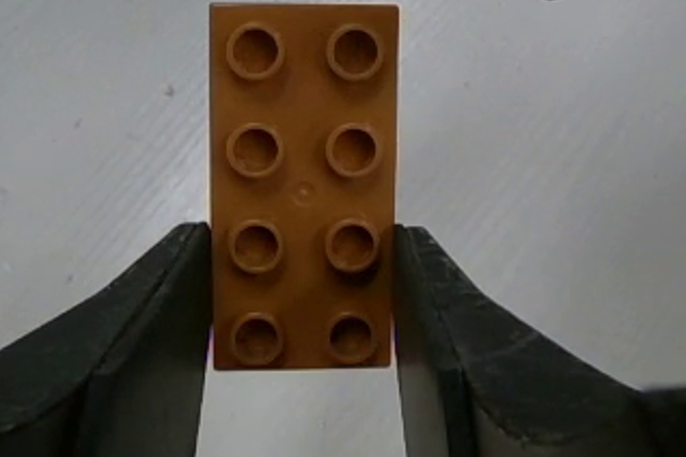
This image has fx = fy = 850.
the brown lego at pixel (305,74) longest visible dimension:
6.2 cm
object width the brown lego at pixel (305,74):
3.1 cm
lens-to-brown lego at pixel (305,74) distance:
14.1 cm
